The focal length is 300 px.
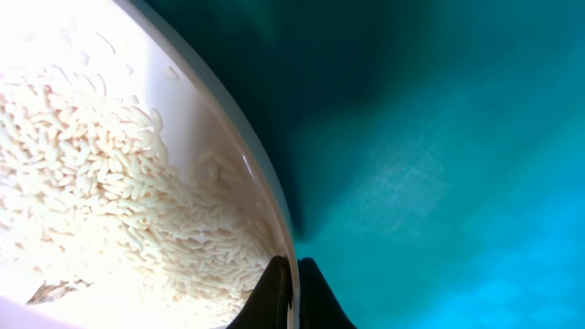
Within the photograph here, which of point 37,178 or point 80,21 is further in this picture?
point 37,178

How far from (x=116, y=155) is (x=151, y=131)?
0.015 metres

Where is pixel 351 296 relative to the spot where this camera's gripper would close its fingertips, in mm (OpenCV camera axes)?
(25, 20, 27)

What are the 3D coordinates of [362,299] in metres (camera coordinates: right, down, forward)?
(0.028, 0.055, 0.122)

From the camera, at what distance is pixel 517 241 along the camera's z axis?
0.312 ft

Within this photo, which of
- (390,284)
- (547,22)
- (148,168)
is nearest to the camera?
(547,22)

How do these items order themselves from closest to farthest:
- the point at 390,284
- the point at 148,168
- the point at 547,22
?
the point at 547,22 < the point at 148,168 < the point at 390,284

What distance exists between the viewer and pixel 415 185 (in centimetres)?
8.9

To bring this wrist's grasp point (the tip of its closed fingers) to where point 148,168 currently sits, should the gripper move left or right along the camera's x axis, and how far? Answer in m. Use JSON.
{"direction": "left", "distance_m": 0.044}

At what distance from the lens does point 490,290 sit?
109 millimetres

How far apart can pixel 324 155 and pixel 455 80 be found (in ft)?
0.125

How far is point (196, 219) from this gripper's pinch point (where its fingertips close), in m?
0.035

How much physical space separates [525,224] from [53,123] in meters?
0.146

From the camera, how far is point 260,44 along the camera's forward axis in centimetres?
7.3

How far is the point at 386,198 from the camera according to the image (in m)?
0.093

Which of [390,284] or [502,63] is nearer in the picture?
[502,63]

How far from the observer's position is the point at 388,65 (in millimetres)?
71

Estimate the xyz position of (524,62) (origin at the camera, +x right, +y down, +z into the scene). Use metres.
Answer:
(0.052, -0.023, 0.067)

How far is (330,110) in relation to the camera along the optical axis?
0.079 m

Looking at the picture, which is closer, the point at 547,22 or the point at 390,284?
the point at 547,22

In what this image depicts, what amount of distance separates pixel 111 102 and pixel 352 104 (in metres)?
0.067

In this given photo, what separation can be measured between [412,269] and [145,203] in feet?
0.316

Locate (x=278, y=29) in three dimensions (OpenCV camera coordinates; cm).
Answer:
(-0.4, -3.2, 7.0)

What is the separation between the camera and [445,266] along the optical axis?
105mm

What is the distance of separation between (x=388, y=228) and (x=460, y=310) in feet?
0.178

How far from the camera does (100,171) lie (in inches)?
3.62

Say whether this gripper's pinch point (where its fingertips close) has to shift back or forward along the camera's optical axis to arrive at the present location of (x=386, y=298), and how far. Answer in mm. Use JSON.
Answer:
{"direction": "forward", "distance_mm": 24}
